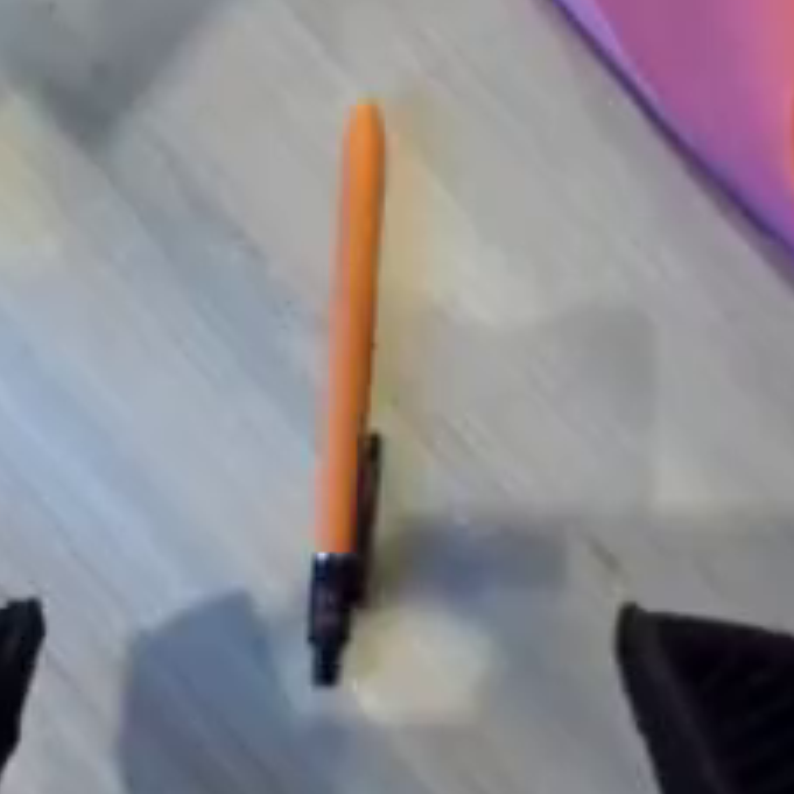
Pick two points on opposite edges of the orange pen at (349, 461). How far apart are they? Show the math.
True span ~ 14.5 cm
Edges: (334, 681), (375, 105)
Apparent span = sqrt((375 - 334)**2 + (681 - 105)**2) = 577 px
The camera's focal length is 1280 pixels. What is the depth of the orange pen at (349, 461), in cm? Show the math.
Distance = focal length * true span / apparent span = 1280 * 14.5 / 577 = 32.2 cm
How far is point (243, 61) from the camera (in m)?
0.330
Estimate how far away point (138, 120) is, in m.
0.334
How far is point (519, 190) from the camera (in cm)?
32.0
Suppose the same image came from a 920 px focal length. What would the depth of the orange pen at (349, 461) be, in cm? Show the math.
Distance = focal length * true span / apparent span = 920 * 14.5 / 577 = 23.1 cm
